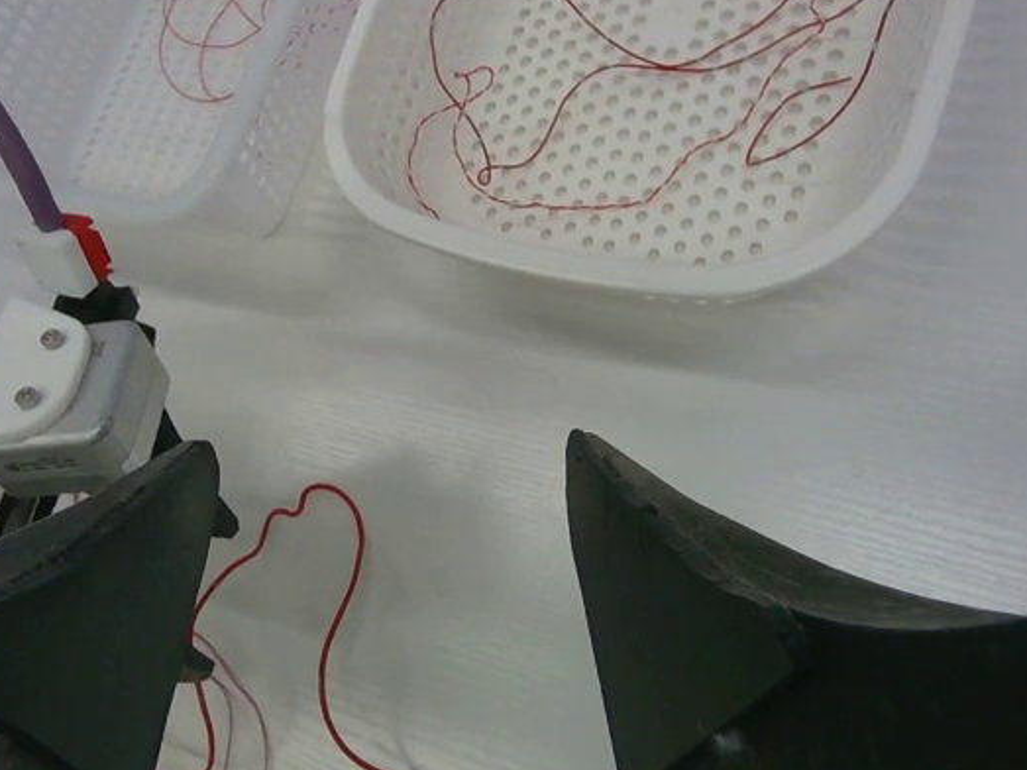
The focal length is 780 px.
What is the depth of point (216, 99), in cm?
48.6
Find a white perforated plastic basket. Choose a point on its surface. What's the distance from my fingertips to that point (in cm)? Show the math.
Where the fingertips would meet: pixel (389, 455), depth ≈ 14.9 cm
White perforated plastic basket: pixel (698, 173), depth ≈ 36.5 cm
Forward = object depth − fingertip depth = 36.5 − 14.9 = 21.6 cm
Right of the fingertips ≈ 13.8 cm
Down from the fingertips ≈ -10.5 cm
Distance = √(forward² + right² + down²) = √(21.6² + 13.8² + (-10.5)²) = 27.7 cm
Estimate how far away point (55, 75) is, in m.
0.514
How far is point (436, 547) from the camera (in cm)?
36.3
